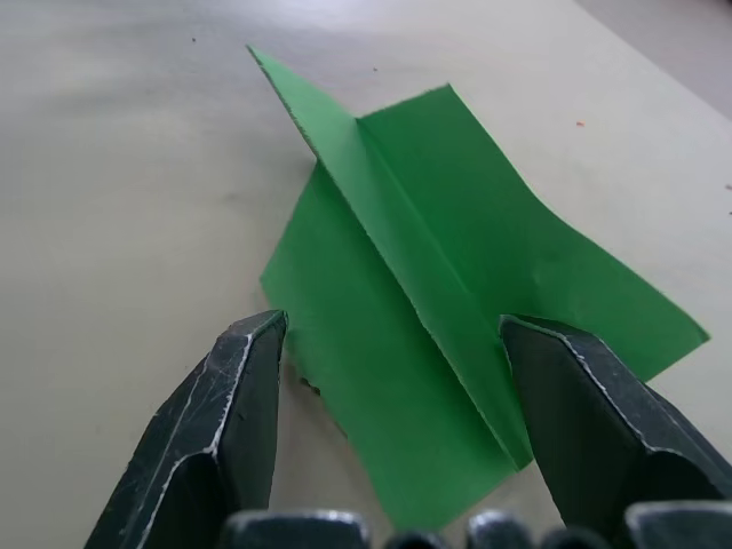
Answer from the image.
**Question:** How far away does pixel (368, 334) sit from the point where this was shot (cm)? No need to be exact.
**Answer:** I'd estimate 11 cm.

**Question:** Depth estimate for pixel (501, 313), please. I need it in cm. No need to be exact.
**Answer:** 11 cm.

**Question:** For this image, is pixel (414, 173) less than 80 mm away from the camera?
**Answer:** No.

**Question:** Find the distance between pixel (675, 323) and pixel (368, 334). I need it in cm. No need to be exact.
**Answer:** Best guess: 7 cm.

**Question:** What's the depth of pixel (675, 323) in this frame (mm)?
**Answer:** About 89 mm.

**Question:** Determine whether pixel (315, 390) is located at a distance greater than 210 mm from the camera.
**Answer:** No.

